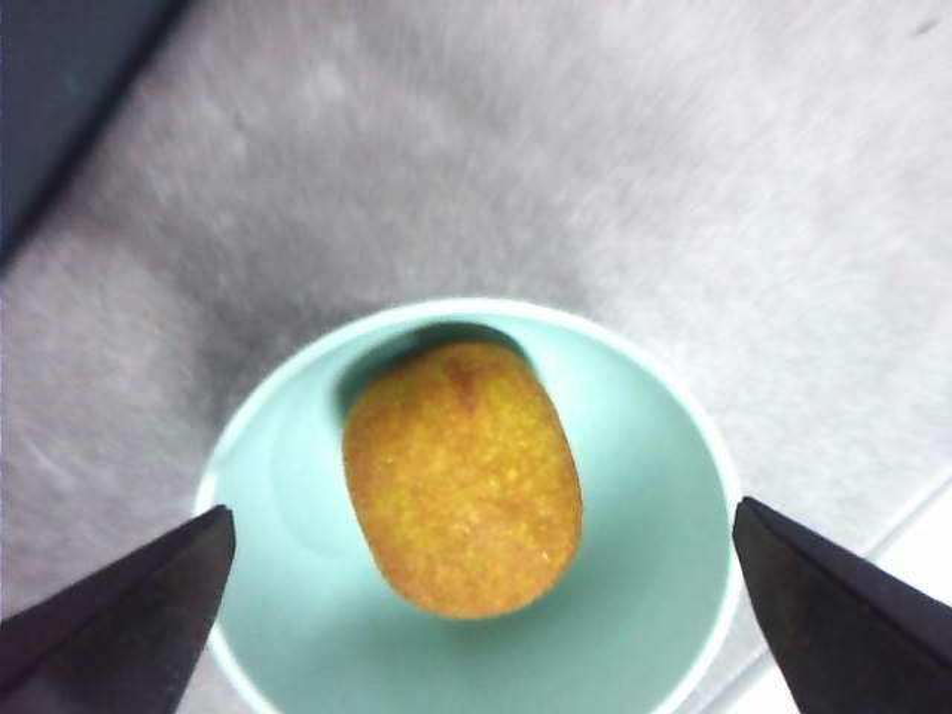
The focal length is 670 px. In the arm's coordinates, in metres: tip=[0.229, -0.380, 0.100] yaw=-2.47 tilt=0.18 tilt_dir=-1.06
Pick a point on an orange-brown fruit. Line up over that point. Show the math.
Orange-brown fruit: pixel (461, 467)
Spot straight below the gripper: (487, 460)
Error right in the image ≈ -0.006 m
Error up in the image ≈ -0.001 m
Image right, in the arm's axes = (cos(yaw), sin(yaw)) = (cos(-2.47), sin(-2.47)) = (-0.783, -0.622)
Image up, in the arm's axes = (-sin(yaw), cos(yaw)) = (0.622, -0.783)
Move = error right × image right + error up × image up = -0.006 × (-0.783, -0.622) + (-0.001) × (0.622, -0.783) = (0.004, 0.005) m
Goal = tip + move = (0.229, -0.380) + (0.004, 0.005) = (0.233, -0.375) m
Distance to move = √(0.004² + 0.005²) = 0.006 m
Lined up before moving (within 0.02 m)? 0.006 < 0.02, so yes
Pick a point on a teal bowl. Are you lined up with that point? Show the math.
Teal bowl: pixel (313, 635)
Spot straight below the gripper: (487, 460)
Error right in the image ≈ -0.046 m
Error up in the image ≈ -0.053 m
Image right, in the arm's axes = (cos(yaw), sin(yaw)) = (cos(-2.47), sin(-2.47)) = (-0.783, -0.622)
Image up, in the arm's axes = (-sin(yaw), cos(yaw)) = (0.622, -0.783)
Move = error right × image right + error up × image up = -0.046 × (-0.783, -0.622) + (-0.053) × (0.622, -0.783) = (0.003, 0.070) m
Goal = tip + move = (0.229, -0.380) + (0.003, 0.070) = (0.232, -0.310) m
Distance to move = √(0.003² + 0.070²) = 0.070 m
Lined up (within 0.02 m)? 0.070 ≥ 0.02, so no
